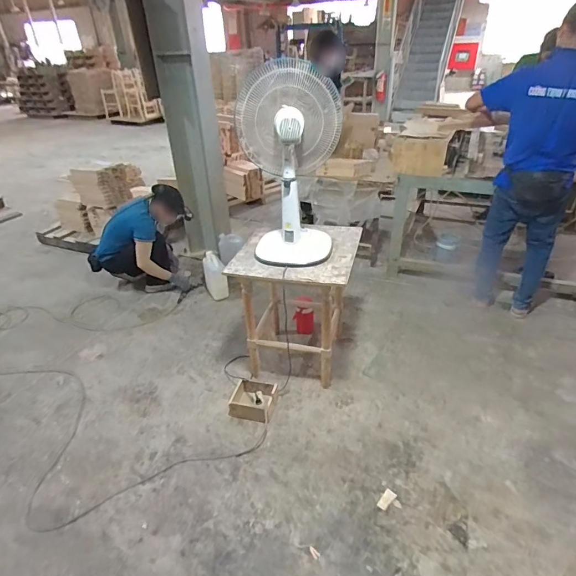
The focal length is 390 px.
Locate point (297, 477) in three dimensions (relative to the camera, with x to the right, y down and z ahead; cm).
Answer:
(4.1, 76.3, 157.9)

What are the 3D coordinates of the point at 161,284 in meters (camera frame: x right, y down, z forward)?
(-0.898, -0.021, 2.820)

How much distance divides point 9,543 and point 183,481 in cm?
65.0

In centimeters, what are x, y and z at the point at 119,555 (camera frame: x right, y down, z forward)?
(-60.4, 96.0, 141.5)

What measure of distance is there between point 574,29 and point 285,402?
214.2cm

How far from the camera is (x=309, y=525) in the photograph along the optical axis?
1.420m

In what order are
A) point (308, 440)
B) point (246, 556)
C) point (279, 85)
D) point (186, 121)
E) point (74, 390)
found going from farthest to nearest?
point (186, 121) > point (74, 390) > point (308, 440) > point (279, 85) > point (246, 556)

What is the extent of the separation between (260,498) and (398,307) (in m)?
1.404

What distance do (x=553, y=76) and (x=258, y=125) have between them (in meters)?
1.401

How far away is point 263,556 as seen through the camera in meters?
1.357

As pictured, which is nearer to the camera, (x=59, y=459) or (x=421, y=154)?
(x=59, y=459)

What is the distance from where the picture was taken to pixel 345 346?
222.4 cm

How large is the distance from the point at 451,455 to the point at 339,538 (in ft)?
1.942

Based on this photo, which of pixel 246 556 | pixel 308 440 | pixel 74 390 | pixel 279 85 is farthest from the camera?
pixel 74 390

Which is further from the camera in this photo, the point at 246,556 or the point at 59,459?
the point at 59,459

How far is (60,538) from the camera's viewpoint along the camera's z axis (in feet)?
4.833

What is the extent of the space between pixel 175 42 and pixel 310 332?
73.74 inches

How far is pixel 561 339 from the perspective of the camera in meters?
2.163

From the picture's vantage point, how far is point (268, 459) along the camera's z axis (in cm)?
165.9

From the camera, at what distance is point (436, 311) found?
2.440m

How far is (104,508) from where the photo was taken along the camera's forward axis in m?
1.561

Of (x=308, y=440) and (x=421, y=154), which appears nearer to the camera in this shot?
(x=308, y=440)

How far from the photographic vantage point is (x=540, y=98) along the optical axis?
6.147 ft
